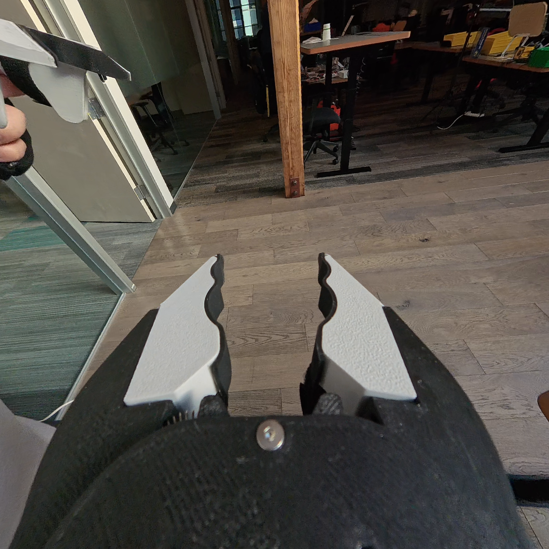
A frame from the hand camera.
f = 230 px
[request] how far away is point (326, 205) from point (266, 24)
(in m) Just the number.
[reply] 3.08
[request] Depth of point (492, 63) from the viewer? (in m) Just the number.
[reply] 2.25
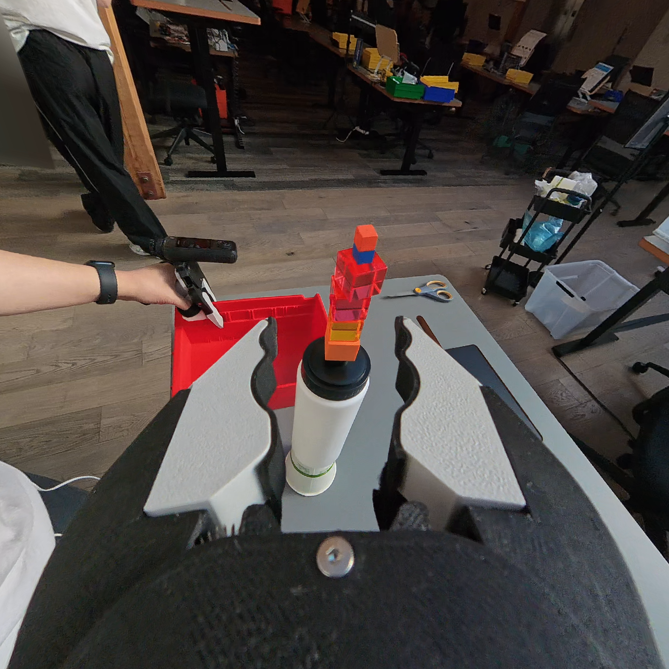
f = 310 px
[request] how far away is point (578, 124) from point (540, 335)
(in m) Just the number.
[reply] 3.96
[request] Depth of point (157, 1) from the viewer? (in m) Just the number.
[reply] 1.91
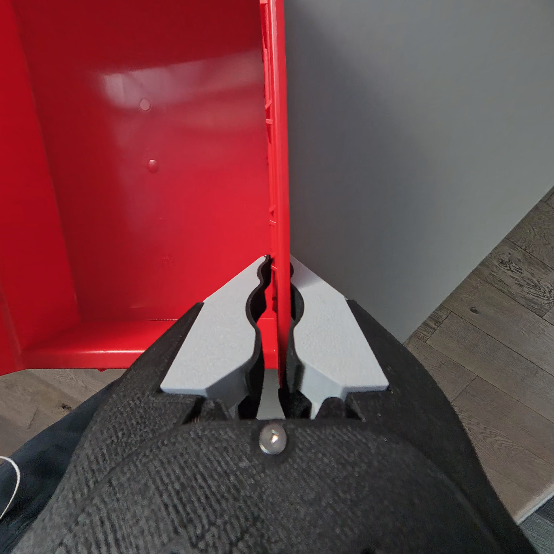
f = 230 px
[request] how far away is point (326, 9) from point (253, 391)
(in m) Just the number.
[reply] 0.24
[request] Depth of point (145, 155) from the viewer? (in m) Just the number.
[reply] 0.18
